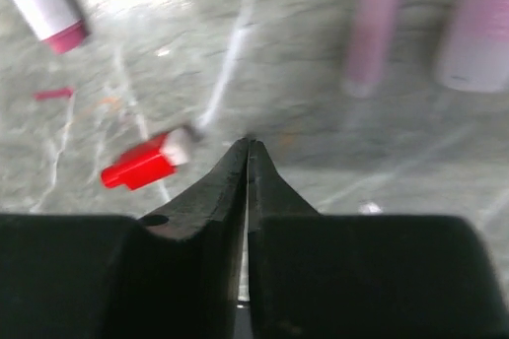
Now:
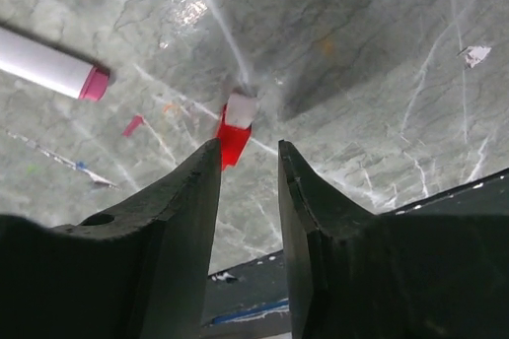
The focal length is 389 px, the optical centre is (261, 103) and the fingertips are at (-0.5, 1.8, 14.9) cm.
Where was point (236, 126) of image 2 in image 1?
[167, 158]
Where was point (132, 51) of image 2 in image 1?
[126, 37]
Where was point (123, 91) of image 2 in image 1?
[81, 60]
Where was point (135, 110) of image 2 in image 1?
[73, 83]
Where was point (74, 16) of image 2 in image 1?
out of view
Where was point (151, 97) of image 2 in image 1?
[102, 83]
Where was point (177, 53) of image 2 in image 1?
[165, 66]
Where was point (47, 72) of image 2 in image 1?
out of view
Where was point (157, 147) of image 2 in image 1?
[57, 127]
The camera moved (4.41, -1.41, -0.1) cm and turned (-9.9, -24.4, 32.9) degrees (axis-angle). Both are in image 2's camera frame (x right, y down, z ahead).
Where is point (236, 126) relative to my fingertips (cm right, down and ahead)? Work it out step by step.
Same point in image 1: (167, 158)
Lens distortion: small
Without the rotation = (167, 158) rotated by (9.9, 24.4, -32.9) degrees = (352, 88)
Shift in x = 352 - 236 = 116 px
Pixels from centre = 352 - 261 = 91 px
Depth = (focal length * move right - pixels from centre * move ahead) / shift = (389 * 4.41 - 91 * (-0.1)) / 116 = (1715.49 - (-9.1)) / 116 = 1724.59 / 116 = 14.9 cm
Right of the camera = (x - centre x) * depth / focal length = (236 - 261) * 14.9 / 389 = -1.0 cm
Down from the camera = (y - centre y) * depth / focal length = (126 - 103) * 14.9 / 389 = 0.9 cm
From the fingertips = (right, down, depth) - fingertips = (-1.0, 0.9, 14.9) - (-0.5, 1.8, 14.9) = (-0.5, -0.9, 0.0) cm
Between the fingers? maybe
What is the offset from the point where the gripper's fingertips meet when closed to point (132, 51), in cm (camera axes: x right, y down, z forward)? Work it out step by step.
Same point in image 1: (126, 37)
Lens distortion: small
Without the rotation = (126, 37) rotated by (9.9, 24.4, -32.9) degrees = (255, 12)
Shift in x = 255 - 132 = 123 px
Pixels from centre = 255 - 261 = -6 px
Depth = (focal length * move right - pixels from centre * move ahead) / shift = (389 * 4.41 - (-6) * (-0.1)) / 123 = (1715.49 - 0.6) / 123 = 1714.89 / 123 = 13.9 cm
Right of the camera = (x - centre x) * depth / focal length = (132 - 261) * 13.9 / 389 = -4.6 cm
Down from the camera = (y - centre y) * depth / focal length = (51 - 103) * 13.9 / 389 = -1.9 cm
From the fingertips = (right, down, depth) - fingertips = (-4.6, -1.9, 13.9) - (-0.5, 1.8, 14.9) = (-4.1, -3.7, -1.0) cm
Between the fingers? no
